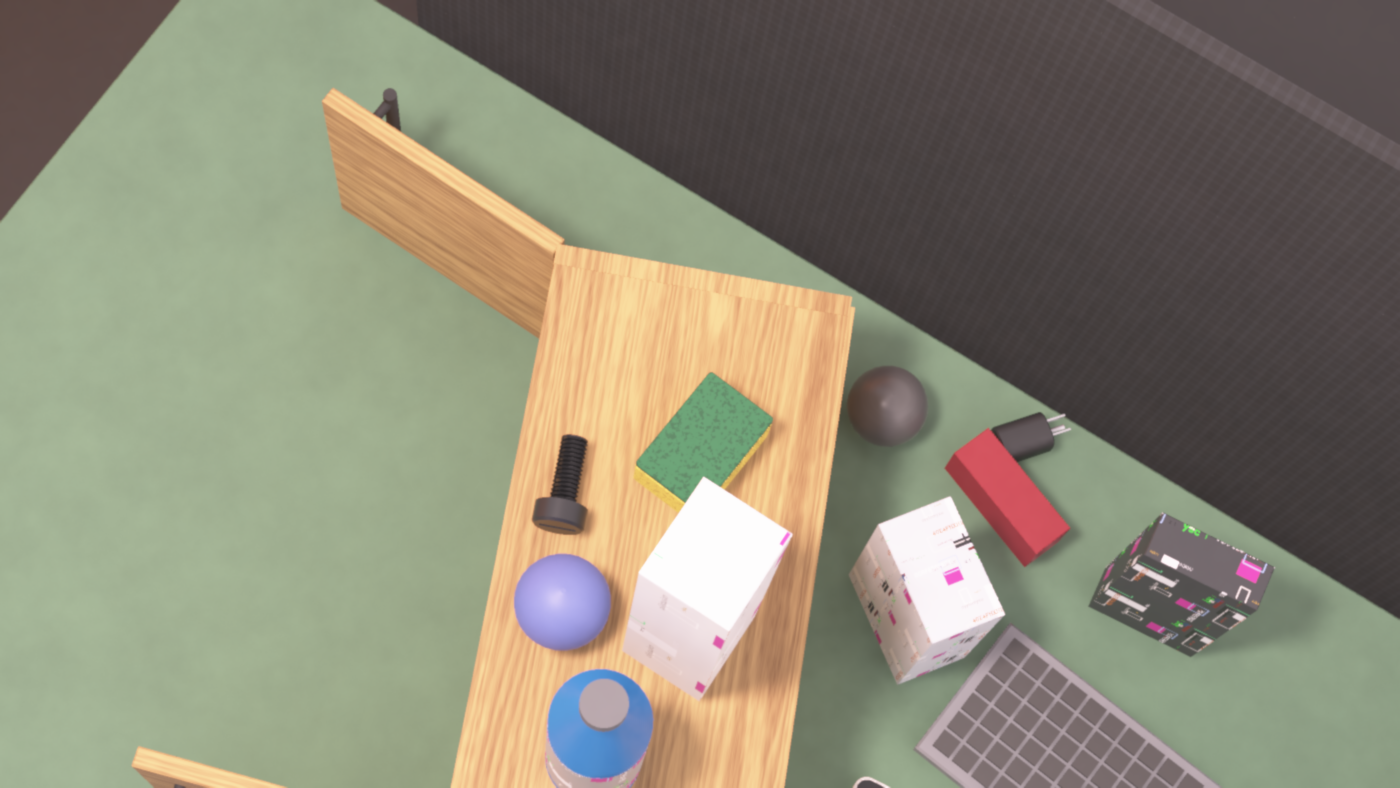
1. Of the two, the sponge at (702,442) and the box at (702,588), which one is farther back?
The sponge is the farther one.
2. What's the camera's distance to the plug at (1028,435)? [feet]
Estimated at 6 ft.
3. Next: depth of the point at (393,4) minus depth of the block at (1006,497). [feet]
Around 4 ft deeper.
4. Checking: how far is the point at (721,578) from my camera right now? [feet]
I'd say 4 ft.
